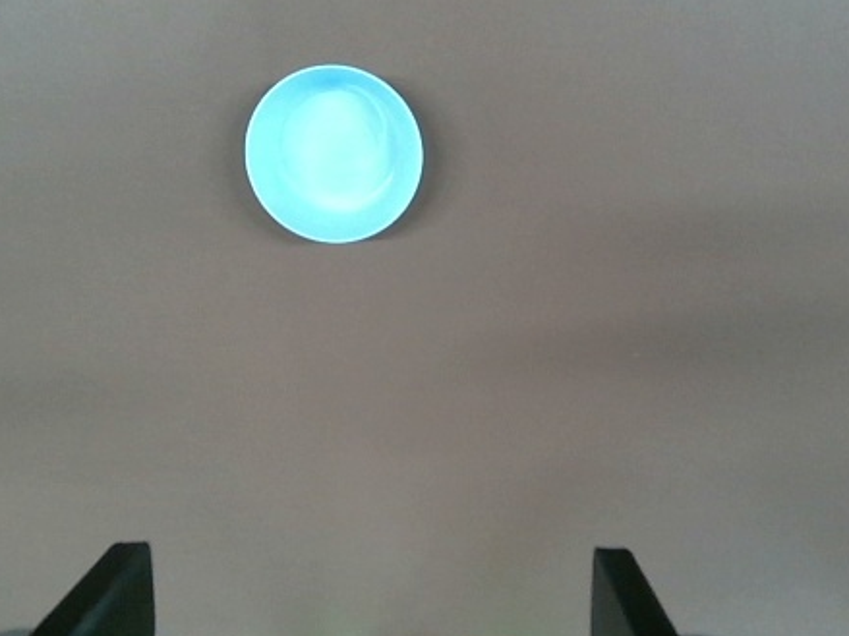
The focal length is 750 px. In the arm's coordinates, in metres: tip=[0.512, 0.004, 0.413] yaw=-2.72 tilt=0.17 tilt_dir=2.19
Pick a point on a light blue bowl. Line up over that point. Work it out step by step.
Light blue bowl: at (335, 145)
Spot straight below the gripper: (388, 229)
Gap right in the picture ~ -0.037 m
Gap up in the picture ~ 0.055 m
Picture right, in the arm's axes = (cos(yaw), sin(yaw)) = (cos(-2.72), sin(-2.72)) = (-0.912, -0.409)
Picture up, in the arm's axes = (-sin(yaw), cos(yaw)) = (0.409, -0.912)
Move = gap right * picture right + gap up * picture up = -0.037 * (-0.912, -0.409) + 0.055 * (0.409, -0.912) = (0.056, -0.035) m
New position = tip + move = (0.512, 0.004) + (0.056, -0.035) = (0.568, -0.031) m
Length of the move = sqrt(0.056**2 + (-0.035)**2) = 0.066 m
Lined up before moving (within 0.02 m)? 0.066 >= 0.02, so no
